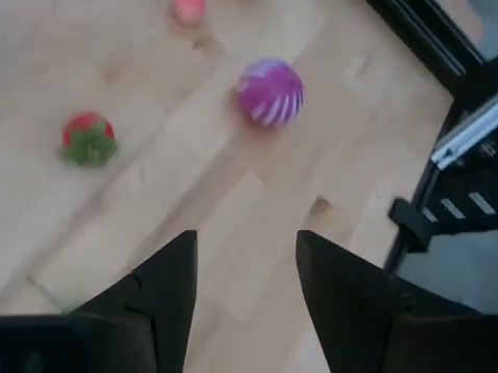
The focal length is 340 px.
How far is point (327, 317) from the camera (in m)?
0.084
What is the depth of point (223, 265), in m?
0.250
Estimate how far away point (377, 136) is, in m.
0.348
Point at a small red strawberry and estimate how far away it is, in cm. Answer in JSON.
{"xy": [88, 136], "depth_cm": 20.4}
